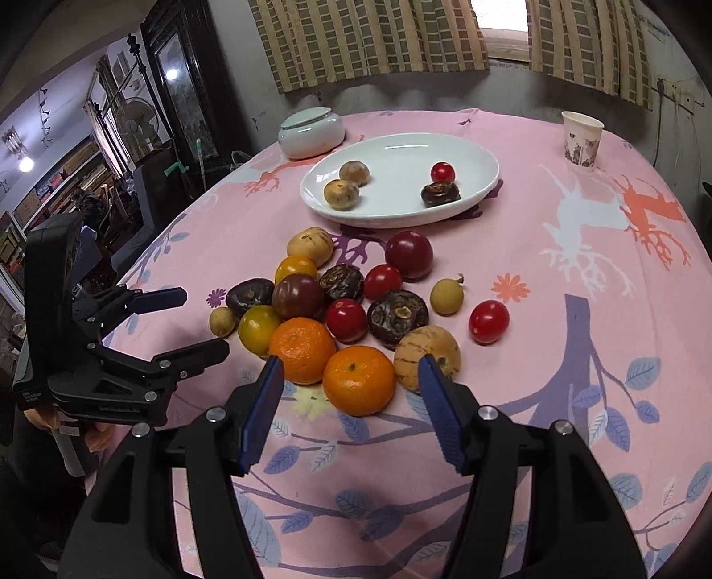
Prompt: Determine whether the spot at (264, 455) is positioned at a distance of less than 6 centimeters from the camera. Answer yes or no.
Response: No

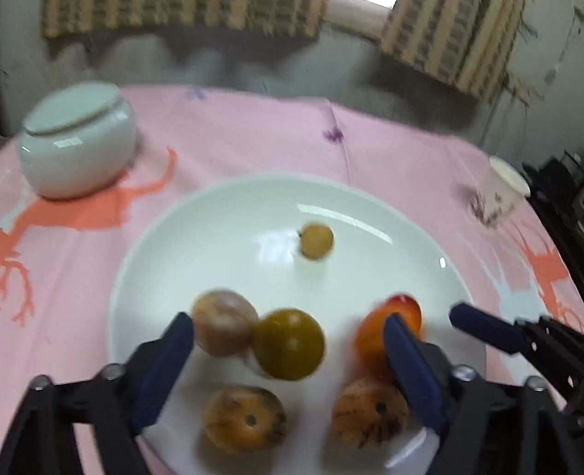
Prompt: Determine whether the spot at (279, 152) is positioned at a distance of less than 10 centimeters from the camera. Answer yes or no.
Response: No

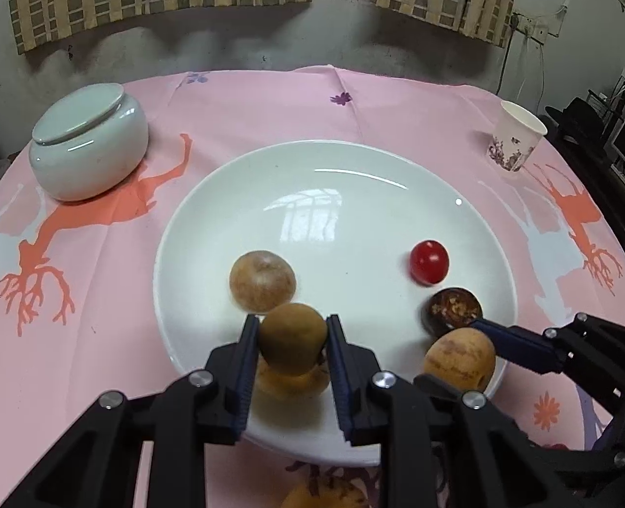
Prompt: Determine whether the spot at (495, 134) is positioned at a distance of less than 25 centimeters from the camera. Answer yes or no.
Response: No

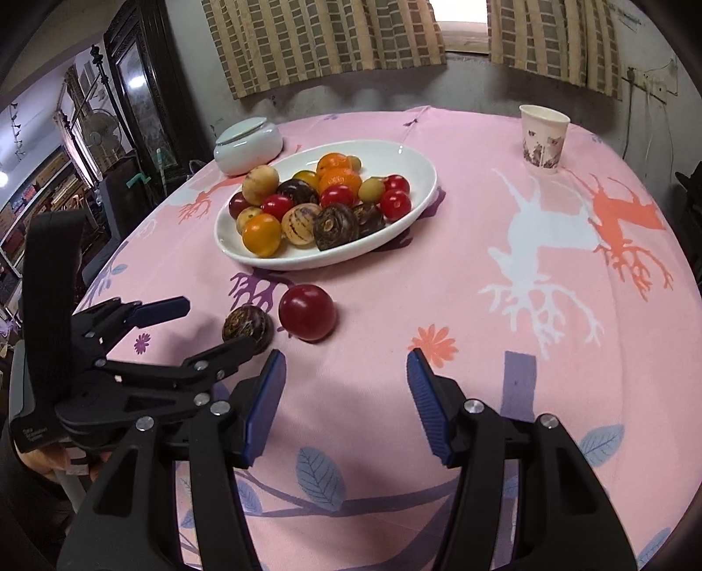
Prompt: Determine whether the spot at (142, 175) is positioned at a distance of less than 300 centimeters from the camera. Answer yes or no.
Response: Yes

